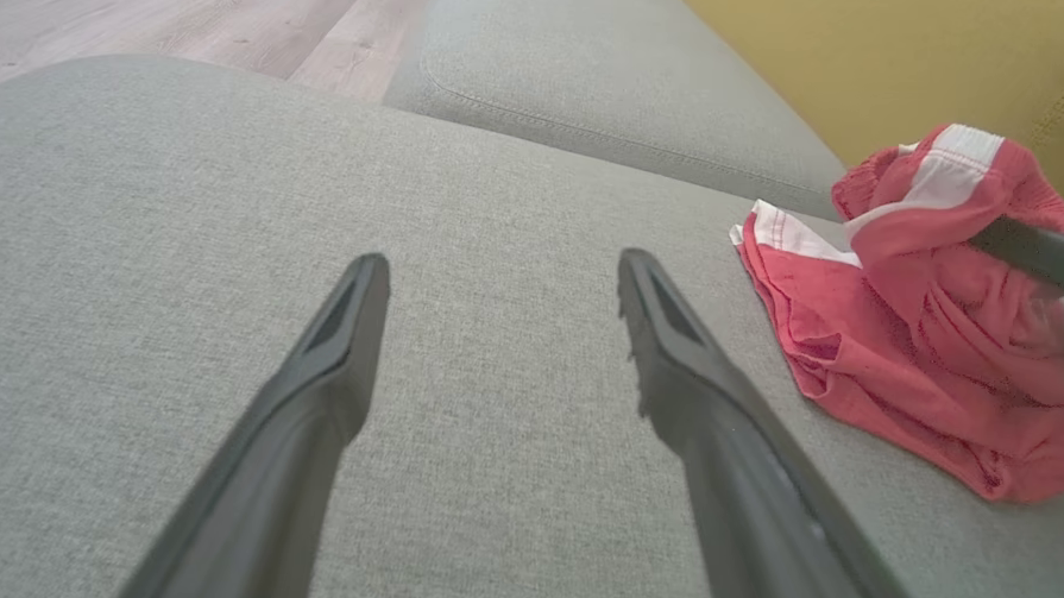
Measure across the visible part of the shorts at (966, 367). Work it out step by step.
Physical size ~ 16.6 cm
Opposite edges: (874, 152), (1024, 502)
Size in the image = sqrt((1024 - 874)**2 + (502 - 152)**2) = 381 px
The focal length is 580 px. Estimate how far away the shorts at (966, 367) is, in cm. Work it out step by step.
Distance from the camera = focal length * physical size / size in the image = 580 * 16.6 / 381 = 25.3 cm
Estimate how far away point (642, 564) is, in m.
0.188
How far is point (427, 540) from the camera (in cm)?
17.7
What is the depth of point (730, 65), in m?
0.882
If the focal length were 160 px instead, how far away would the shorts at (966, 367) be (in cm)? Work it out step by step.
Distance from the camera = focal length * physical size / size in the image = 160 * 16.6 / 381 = 7.0 cm
